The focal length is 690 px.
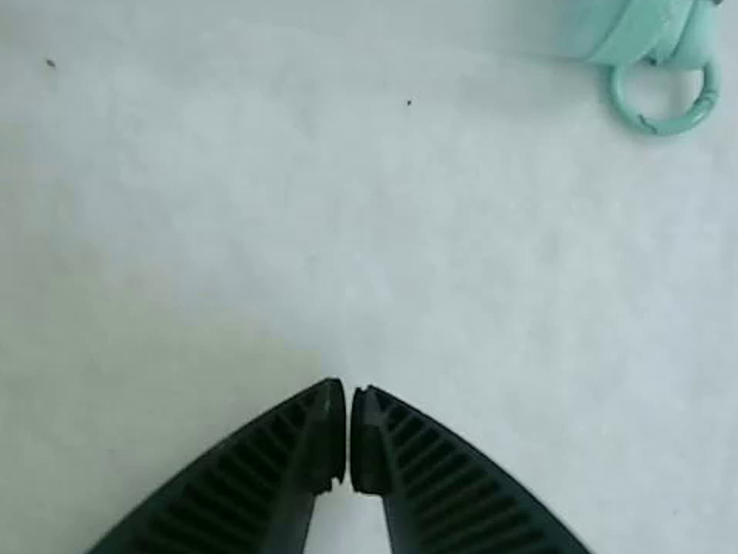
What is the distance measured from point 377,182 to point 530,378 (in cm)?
5.6

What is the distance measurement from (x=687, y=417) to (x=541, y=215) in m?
0.058

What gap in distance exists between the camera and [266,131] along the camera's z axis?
156mm

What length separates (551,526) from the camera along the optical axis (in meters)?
0.091

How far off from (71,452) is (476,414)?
0.277 ft

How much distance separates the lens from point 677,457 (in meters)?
0.156

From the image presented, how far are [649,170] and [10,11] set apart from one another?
14.8 centimetres

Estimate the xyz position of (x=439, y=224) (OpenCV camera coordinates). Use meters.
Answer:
(0.016, -0.012, 0.158)

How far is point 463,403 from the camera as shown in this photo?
152 millimetres

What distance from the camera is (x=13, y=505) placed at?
13.8 centimetres

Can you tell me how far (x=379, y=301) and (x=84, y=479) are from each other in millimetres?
70

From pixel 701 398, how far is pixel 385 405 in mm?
80

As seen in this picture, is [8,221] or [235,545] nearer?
[235,545]

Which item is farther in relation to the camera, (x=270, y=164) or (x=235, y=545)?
(x=270, y=164)

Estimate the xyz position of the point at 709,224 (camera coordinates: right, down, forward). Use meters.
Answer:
(0.081, -0.013, 0.165)

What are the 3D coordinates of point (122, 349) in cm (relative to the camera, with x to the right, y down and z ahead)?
(-5.1, 1.5, 14.5)

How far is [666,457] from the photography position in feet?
0.511

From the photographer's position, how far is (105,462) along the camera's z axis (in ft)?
0.463

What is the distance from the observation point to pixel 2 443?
14.0 centimetres

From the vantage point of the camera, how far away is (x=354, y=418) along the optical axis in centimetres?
12.9
